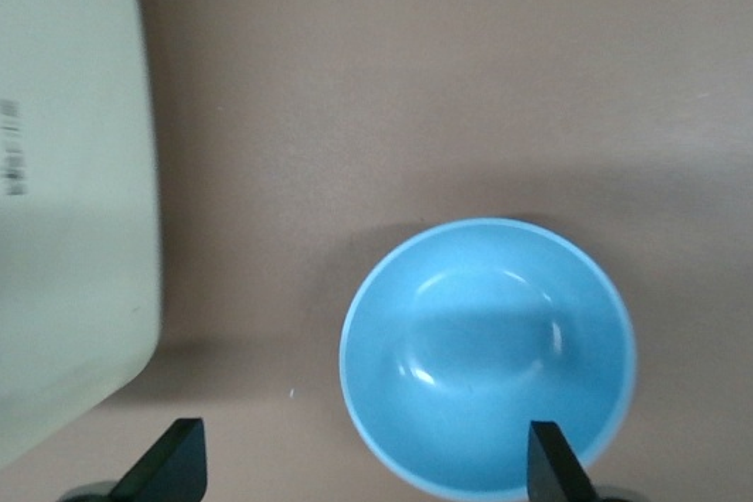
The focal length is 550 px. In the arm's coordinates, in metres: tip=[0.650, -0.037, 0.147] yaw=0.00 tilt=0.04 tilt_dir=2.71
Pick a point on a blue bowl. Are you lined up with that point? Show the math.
Blue bowl: at (489, 355)
Where the gripper would land: (390, 350)
Offset right in the picture ≈ 0.052 m
Offset up in the picture ≈ -0.007 m
Picture right, in the arm's axes = (cos(yaw), sin(yaw)) = (cos(0.00), sin(0.00)) = (1.000, 0.000)
Picture up, in the arm's axes = (-sin(yaw), cos(yaw)) = (0.000, 1.000)
Move = offset right * picture right + offset up * picture up = 0.052 * (1.000, 0.000) + (-0.007) * (0.000, 1.000) = (0.052, -0.007) m
New position = tip + move = (0.650, -0.037) + (0.052, -0.007) = (0.702, -0.044) m
Length of the move = sqrt(0.052^2 + (-0.007)^2) = 0.052 m
Lined up (within 0.02 m)? 0.052 >= 0.02, so no
